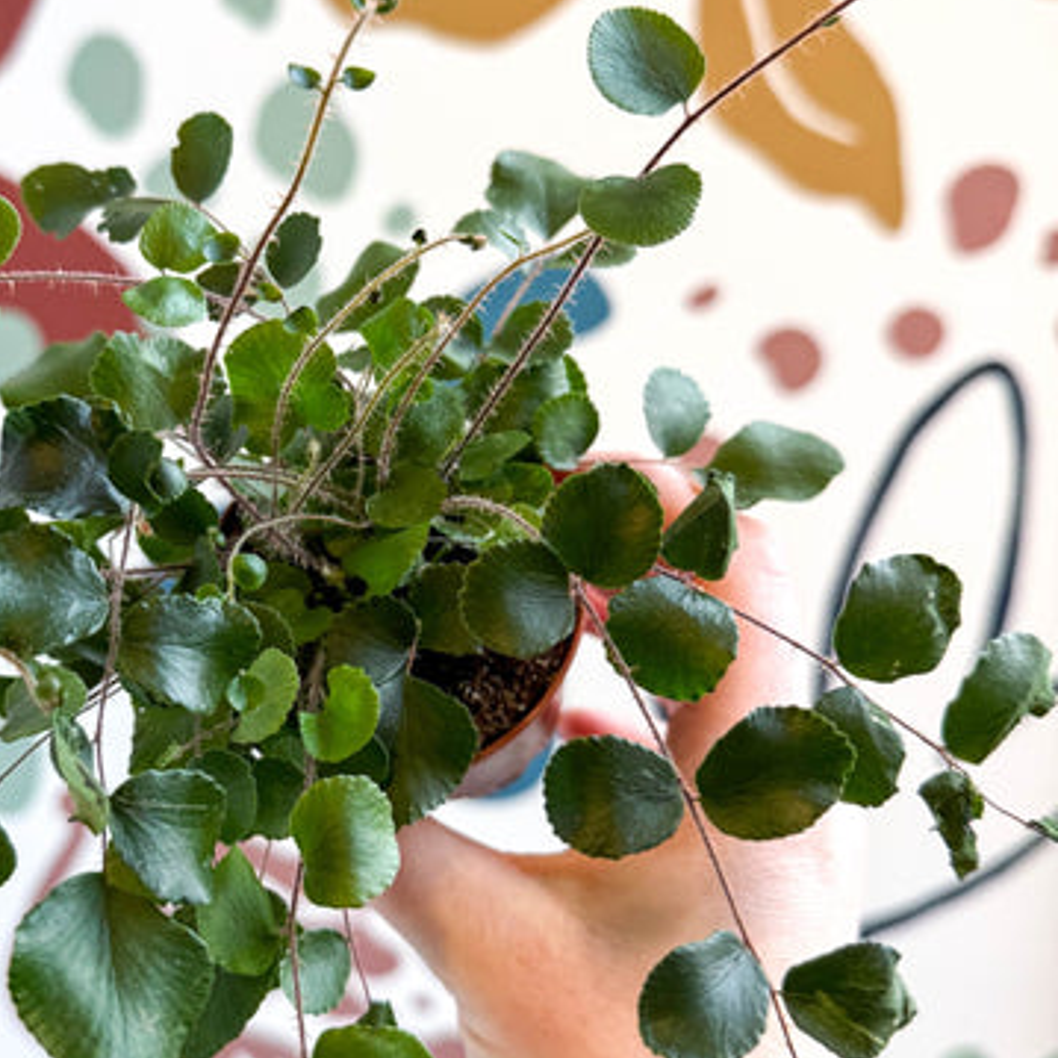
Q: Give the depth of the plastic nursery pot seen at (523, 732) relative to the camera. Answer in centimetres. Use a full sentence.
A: From where the picture was taken, the plastic nursery pot seen at (523, 732) is about 34.2 centimetres away.
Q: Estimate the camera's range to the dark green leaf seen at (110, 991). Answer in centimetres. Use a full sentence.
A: From the lens, the dark green leaf seen at (110, 991) is about 25.5 centimetres away.
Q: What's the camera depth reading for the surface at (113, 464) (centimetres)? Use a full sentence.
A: The surface at (113, 464) appears at a camera distance of 28.3 centimetres.
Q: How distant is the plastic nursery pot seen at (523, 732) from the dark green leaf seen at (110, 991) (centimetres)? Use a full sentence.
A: The estimated distance from the plastic nursery pot seen at (523, 732) to the dark green leaf seen at (110, 991) is 10.9 centimetres.
